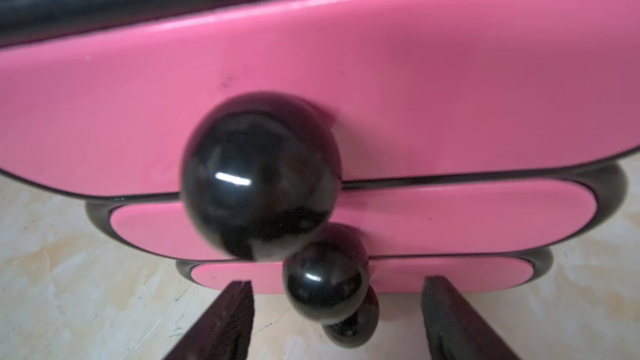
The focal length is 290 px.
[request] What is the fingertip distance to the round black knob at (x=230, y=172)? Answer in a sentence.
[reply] The round black knob at (x=230, y=172) sits 6.5 centimetres from the gripper's fingertips.
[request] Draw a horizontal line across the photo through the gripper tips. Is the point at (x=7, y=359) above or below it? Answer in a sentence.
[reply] In the photo, the point at (x=7, y=359) is below the gripper tips.
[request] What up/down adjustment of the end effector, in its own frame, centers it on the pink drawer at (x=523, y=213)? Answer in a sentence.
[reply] For the arm to point straight at the pink drawer at (x=523, y=213), its up/down shift in the gripper's own frame is 2.5 centimetres up.
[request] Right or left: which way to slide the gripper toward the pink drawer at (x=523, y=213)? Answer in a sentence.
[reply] To center on the pink drawer at (x=523, y=213), the arm must translate right.
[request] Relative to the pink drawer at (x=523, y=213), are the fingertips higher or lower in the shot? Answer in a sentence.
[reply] The fingertips are lower in the shot.
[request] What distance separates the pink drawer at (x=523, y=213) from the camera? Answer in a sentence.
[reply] In camera coordinates, the pink drawer at (x=523, y=213) has a depth of 9.4 centimetres.
